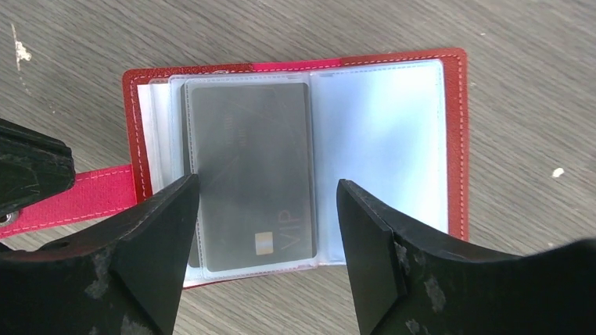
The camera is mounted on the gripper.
Input: Should the camera pan right to bring the red card holder at (109, 190) to the centre of the shot?
Output: No
Input: If this photo were flipped top-to-bottom, on which side of centre would the red card holder at (109, 190) be: right or left?
Output: Left
